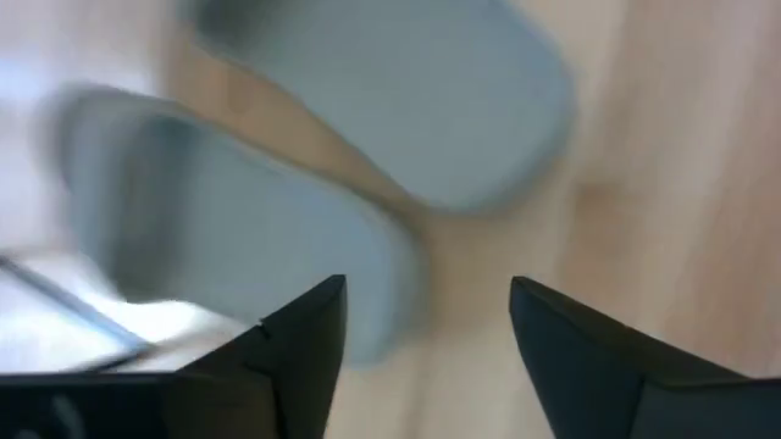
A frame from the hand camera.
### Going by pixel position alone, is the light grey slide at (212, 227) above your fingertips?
Yep.

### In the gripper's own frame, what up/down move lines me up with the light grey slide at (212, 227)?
Down 27 millimetres.

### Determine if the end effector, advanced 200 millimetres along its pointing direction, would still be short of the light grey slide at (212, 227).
Nope.

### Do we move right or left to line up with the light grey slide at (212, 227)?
Left.

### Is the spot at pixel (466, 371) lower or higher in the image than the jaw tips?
Lower.

